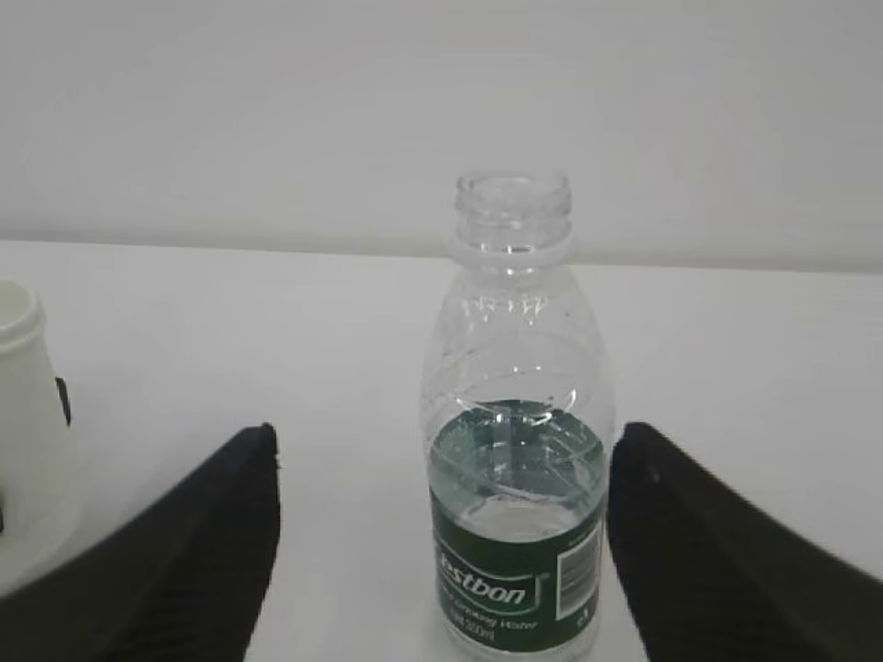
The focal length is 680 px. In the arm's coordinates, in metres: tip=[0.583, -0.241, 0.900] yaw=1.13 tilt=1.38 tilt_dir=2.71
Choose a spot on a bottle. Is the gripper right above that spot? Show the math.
Bottle: at (516, 399)
Where the gripper would land: below the image
Error right in the image: about 0.021 m
Error up in the image: about 0.051 m
Image right, in the arm's axes = (cos(yaw), sin(yaw)) = (cos(1.13), sin(1.13)) = (0.427, 0.904)
Image up, in the arm's axes = (-sin(yaw), cos(yaw)) = (-0.904, 0.427)
Move = error right * image right + error up * image up = 0.021 * (0.427, 0.904) + 0.051 * (-0.904, 0.427) = (-0.037, 0.041) m
Goal = tip + move = (0.583, -0.241) + (-0.037, 0.041) = (0.546, -0.200) m
Length of the move = sqrt((-0.037)^2 + 0.041^2) = 0.055 m
Lined up (within 0.02 m)? 0.055 >= 0.02, so no
